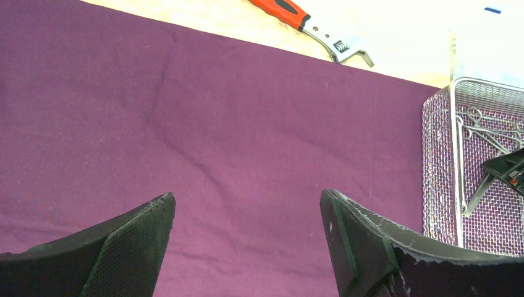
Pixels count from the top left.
* **fingertip distance (the red-handled wrench at pixel (x=343, y=49)):** 0.331 meters
* **the dark-purple cloth at pixel (x=153, y=107) offset left or right of the jaws:** 0.139 meters left
* **remaining stroke from the gripper tips to the dark-purple cloth at pixel (x=153, y=107):** 0.193 meters
